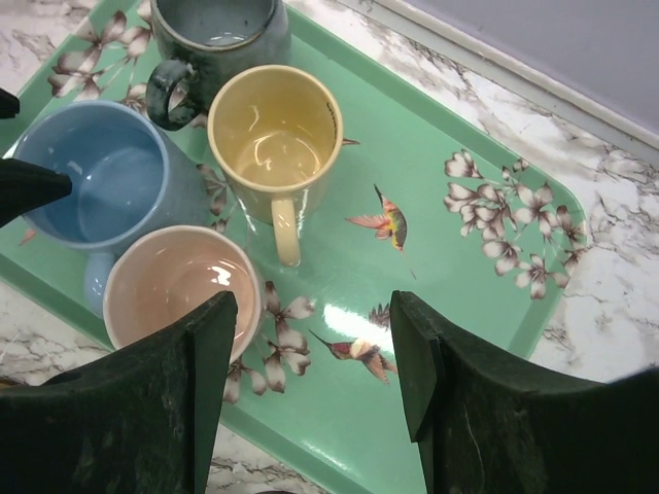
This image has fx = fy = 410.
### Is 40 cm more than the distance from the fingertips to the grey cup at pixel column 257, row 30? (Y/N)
Y

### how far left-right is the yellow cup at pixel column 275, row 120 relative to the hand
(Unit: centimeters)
left by 3.3 cm

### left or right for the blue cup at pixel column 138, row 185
left

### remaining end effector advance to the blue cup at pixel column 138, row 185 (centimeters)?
15.7 cm

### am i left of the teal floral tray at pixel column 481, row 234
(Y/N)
Y

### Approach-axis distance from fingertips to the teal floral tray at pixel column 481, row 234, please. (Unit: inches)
5.8 in

